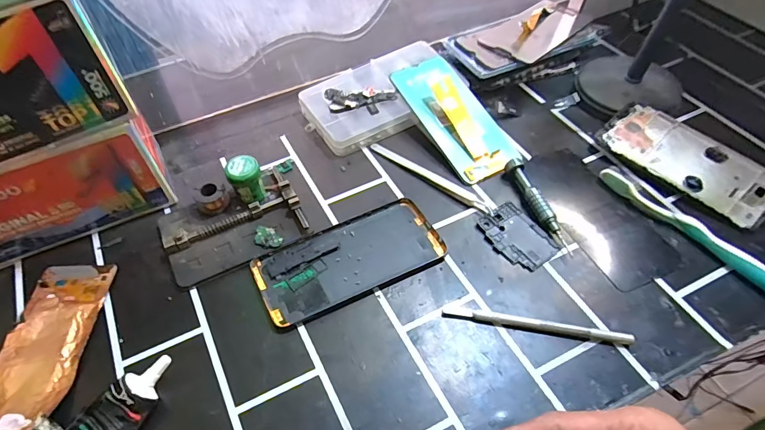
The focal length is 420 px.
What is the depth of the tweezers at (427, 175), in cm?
41.2
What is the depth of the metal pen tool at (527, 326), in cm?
32.5
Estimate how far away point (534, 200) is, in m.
0.37
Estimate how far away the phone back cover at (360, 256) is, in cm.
36.7
